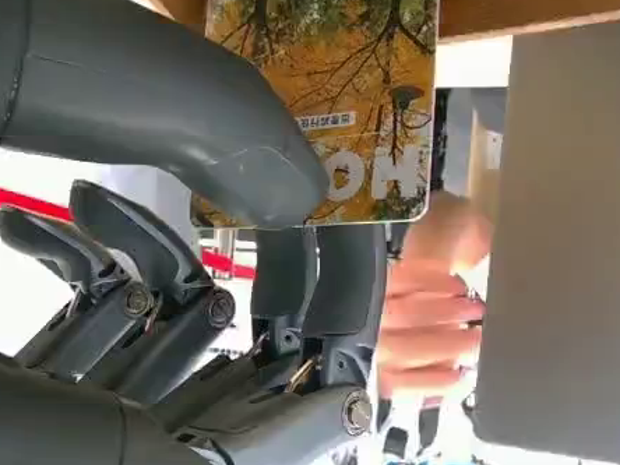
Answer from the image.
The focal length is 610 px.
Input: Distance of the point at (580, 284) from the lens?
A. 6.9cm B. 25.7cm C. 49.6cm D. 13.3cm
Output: B. 25.7cm
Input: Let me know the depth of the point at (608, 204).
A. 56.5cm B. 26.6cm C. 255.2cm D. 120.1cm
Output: B. 26.6cm
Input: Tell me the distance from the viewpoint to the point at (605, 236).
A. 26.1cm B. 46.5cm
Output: A. 26.1cm
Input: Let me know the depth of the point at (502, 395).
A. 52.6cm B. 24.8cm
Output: B. 24.8cm
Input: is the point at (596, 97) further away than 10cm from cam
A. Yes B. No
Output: A. Yes
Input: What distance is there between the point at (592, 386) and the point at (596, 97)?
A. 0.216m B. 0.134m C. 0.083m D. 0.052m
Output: B. 0.134m
